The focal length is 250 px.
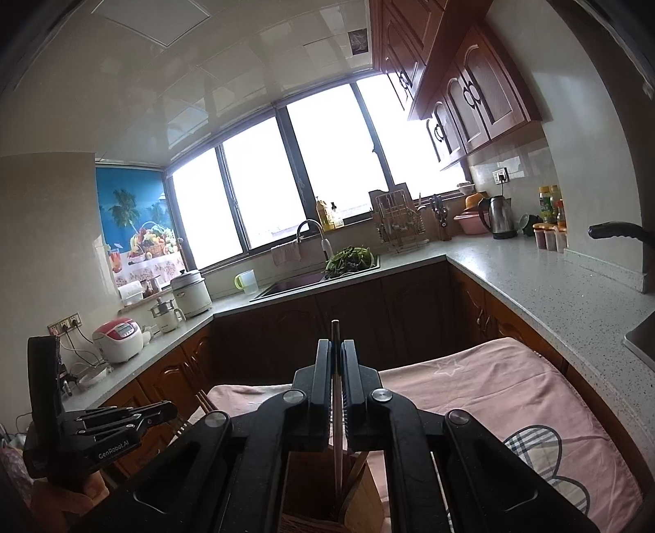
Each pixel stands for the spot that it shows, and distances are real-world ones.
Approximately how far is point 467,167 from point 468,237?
0.720 meters

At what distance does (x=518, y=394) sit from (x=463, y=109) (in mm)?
1179

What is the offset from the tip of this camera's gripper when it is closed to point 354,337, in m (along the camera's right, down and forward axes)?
(0.115, 0.271, 1.228)

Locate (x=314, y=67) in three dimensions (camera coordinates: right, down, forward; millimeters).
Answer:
(-137, -1580, 1369)

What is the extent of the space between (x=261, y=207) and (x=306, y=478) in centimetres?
211.8

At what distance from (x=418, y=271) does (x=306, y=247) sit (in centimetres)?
89.4

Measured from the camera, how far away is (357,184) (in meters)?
1.863

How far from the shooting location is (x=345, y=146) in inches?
71.36

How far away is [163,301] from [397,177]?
74.59 inches

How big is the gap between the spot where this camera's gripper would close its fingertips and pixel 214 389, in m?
0.659

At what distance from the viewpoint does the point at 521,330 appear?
49.1 cm

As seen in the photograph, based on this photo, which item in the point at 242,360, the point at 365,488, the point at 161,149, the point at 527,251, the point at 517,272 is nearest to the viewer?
the point at 365,488

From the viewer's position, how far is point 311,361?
144.2 cm

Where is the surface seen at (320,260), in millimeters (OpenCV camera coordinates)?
(-88, -146, 1816)

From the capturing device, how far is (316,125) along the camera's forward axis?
5.902 ft

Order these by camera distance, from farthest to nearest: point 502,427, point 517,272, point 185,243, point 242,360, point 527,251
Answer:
point 185,243, point 242,360, point 527,251, point 517,272, point 502,427

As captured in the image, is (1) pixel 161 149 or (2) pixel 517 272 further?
(1) pixel 161 149

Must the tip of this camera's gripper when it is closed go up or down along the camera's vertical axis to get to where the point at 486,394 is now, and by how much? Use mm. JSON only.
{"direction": "down", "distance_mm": 157}

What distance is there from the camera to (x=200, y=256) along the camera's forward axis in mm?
2254

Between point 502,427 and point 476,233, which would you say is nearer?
point 502,427

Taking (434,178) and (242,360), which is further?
(434,178)

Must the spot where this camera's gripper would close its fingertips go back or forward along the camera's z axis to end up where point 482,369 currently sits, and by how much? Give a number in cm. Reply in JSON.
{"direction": "forward", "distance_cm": 27.6}

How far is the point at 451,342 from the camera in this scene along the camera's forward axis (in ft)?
4.098

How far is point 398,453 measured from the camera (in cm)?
5.6

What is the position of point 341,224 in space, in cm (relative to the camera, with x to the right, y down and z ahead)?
(6.3, -41.6, 182.2)

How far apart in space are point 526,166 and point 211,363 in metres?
2.066

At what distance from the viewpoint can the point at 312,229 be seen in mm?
1838
